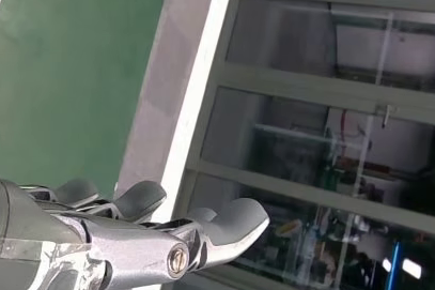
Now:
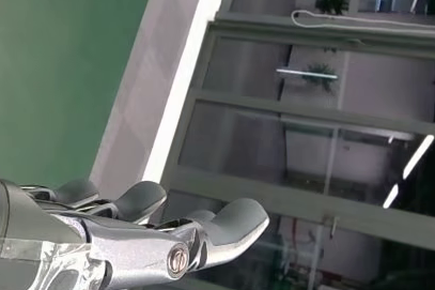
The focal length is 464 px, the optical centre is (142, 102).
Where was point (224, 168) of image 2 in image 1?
[272, 63]
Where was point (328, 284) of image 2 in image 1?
[375, 175]
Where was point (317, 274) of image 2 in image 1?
[365, 166]
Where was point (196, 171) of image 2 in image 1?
[243, 67]
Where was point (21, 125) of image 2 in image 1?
[82, 7]
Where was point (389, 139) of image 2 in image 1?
out of view
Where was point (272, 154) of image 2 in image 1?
[321, 47]
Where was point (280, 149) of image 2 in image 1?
[330, 43]
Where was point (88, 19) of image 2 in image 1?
out of view
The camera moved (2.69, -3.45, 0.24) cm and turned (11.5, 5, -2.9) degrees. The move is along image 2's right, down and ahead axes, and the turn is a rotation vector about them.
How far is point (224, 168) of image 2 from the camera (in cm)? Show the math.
Match in image 1: (272, 63)
Lens distortion: small
Without the rotation = (272, 63) rotated by (-11.5, -5, 2.9) degrees = (229, 162)
Parallax in y = 162 - 168 = -6 px, too small to triangulate
Estimated depth ~ 297.7 cm
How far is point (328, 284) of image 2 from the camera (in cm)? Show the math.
Match in image 1: (375, 175)
Lens distortion: small
Without the rotation = (375, 175) rotated by (-11.5, -5, 2.9) degrees = (331, 281)
Parallax in x = 331 - 328 = 3 px, too small to triangulate
Estimated depth ~ 255.2 cm
